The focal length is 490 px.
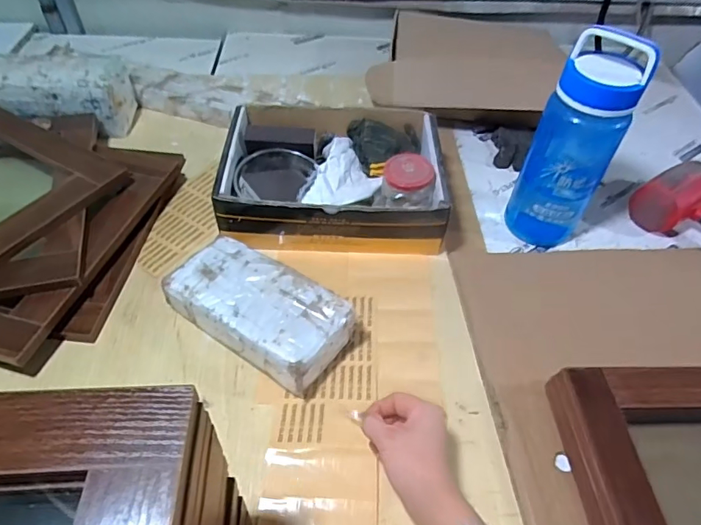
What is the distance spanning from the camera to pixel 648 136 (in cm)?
96.9

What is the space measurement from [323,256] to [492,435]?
1.037 ft

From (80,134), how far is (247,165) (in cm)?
27.4

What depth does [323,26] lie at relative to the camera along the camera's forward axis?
1.111 metres

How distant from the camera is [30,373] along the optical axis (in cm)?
53.6

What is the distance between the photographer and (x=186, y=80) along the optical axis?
886 millimetres

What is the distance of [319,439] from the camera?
50.2 centimetres

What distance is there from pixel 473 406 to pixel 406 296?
163mm

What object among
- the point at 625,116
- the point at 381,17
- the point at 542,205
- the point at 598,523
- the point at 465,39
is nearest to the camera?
the point at 598,523

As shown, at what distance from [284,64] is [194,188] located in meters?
0.442

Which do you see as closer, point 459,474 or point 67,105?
point 459,474

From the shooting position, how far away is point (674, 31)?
3.856ft

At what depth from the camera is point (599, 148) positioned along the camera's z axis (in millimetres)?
616

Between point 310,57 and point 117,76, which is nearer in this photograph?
point 117,76

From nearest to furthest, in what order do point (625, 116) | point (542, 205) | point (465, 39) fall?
point (625, 116), point (542, 205), point (465, 39)

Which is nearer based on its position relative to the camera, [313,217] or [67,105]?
[313,217]

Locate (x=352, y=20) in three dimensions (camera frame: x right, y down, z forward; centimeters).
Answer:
(0.3, -54.9, 110.8)

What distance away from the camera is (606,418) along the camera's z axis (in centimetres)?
48.0

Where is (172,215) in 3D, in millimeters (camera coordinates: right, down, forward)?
(-261, -68, 717)

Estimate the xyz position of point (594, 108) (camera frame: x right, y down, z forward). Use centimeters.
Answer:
(29.2, -18.4, 58.4)

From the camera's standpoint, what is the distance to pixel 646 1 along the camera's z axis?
3.525 ft

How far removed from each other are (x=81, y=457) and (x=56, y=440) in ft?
0.056

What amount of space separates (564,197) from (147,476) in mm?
604
